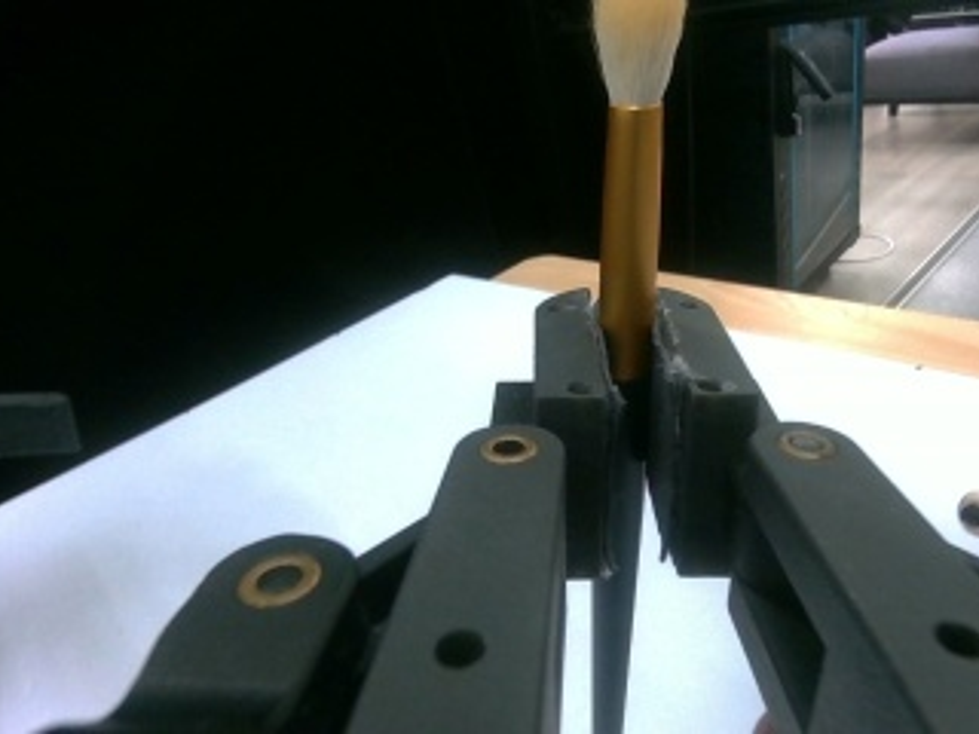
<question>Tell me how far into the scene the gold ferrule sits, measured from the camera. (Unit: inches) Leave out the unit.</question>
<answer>3.9</answer>
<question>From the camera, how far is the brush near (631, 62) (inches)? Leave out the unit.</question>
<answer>3.7</answer>
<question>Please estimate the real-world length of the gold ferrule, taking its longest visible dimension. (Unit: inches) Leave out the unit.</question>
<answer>1.6</answer>
